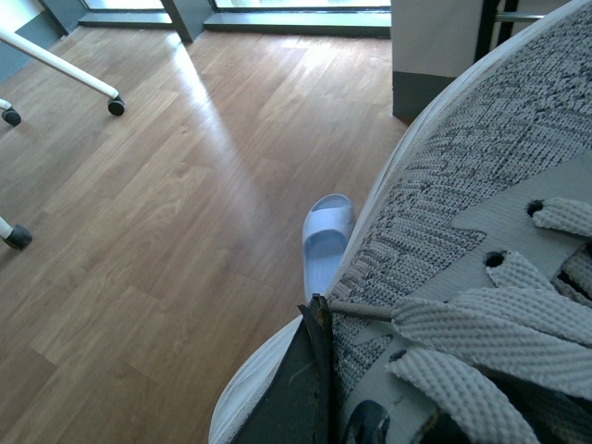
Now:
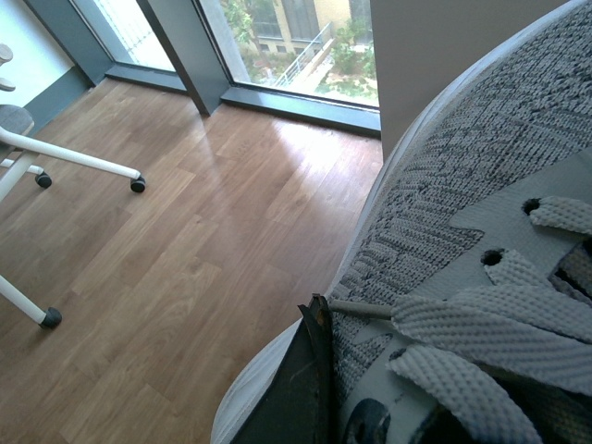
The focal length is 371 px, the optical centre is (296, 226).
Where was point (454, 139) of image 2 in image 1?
on the gripper
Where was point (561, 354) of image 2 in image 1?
on the gripper
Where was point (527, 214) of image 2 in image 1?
on the gripper
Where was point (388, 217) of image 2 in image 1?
on the gripper
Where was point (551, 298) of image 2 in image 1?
on the gripper
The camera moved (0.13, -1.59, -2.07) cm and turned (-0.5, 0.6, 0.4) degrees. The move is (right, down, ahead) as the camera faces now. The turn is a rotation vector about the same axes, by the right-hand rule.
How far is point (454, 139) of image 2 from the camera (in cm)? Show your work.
Match in image 1: it moves with the camera, so can't triangulate
Estimated depth: about 10.6 cm
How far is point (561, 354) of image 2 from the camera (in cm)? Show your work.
Match in image 1: it moves with the camera, so can't triangulate
Estimated depth: about 6.4 cm
